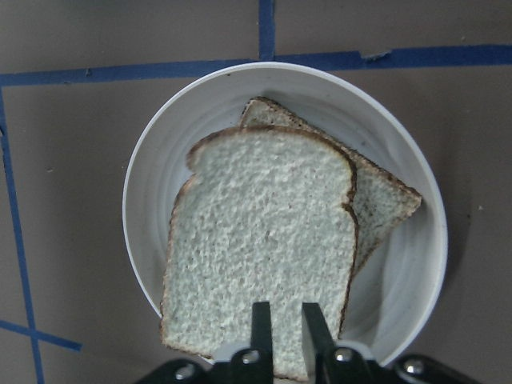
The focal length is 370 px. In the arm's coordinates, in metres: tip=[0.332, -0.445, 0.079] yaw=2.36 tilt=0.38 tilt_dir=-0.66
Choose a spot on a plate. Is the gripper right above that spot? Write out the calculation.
Plate: at (395, 290)
Where the gripper would land: (305, 292)
Error right in the picture ≈ 0.044 m
Error up in the picture ≈ -0.007 m
Picture right, in the arm's axes = (cos(yaw), sin(yaw)) = (cos(2.36), sin(2.36)) = (-0.710, 0.704)
Picture up, in the arm's axes = (-sin(yaw), cos(yaw)) = (-0.704, -0.710)
Move = error right · picture right + error up · picture up = 0.044 · (-0.710, 0.704) + (-0.007) · (-0.704, -0.710) = (-0.026, 0.036) m
New position = tip + move = (0.332, -0.445) + (-0.026, 0.036) = (0.306, -0.409) m
Length of the move = √((-0.026)² + 0.036²) = 0.044 m
Lined up (within 0.02 m)? 0.044 ≥ 0.02, so no
